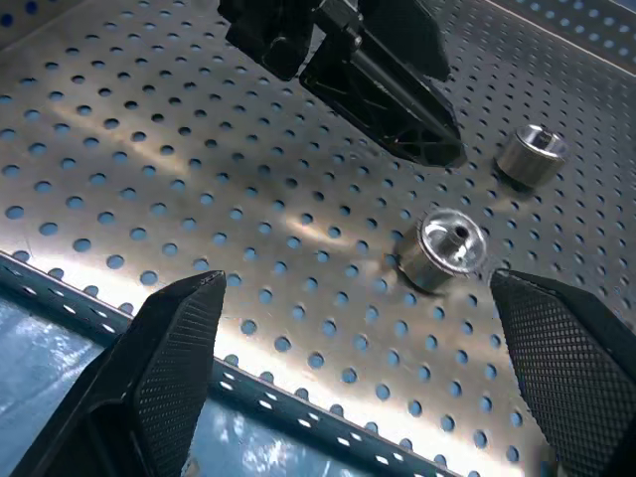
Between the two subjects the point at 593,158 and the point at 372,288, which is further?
the point at 593,158

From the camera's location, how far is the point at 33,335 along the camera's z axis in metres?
0.138

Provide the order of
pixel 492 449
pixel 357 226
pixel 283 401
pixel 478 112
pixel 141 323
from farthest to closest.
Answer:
1. pixel 478 112
2. pixel 357 226
3. pixel 492 449
4. pixel 283 401
5. pixel 141 323

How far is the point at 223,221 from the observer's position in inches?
7.13

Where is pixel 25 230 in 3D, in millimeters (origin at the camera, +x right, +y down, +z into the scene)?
(-114, -3, 155)

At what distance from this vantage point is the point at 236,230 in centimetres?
18.0

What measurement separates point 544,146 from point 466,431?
0.586 feet

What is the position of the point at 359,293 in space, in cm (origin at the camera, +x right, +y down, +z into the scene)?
(2.1, 2.6, 18.1)

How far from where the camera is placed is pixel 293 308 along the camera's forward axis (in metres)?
0.169

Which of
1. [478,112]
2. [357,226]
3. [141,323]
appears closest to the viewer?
[141,323]

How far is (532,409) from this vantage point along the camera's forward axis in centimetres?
8.3

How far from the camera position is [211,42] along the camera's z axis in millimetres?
242

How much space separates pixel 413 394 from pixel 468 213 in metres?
0.112

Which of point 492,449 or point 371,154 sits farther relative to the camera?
point 371,154

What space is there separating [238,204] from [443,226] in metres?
0.098

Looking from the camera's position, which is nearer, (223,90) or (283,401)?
(283,401)

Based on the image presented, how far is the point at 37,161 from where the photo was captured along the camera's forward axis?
0.170 m

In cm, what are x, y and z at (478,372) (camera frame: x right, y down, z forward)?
(7.5, 6.1, 17.7)

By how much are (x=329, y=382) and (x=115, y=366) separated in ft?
0.361

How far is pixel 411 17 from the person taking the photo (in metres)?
0.159

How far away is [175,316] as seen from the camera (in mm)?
73

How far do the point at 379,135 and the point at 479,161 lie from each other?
120 millimetres

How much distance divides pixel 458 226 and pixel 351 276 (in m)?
0.056
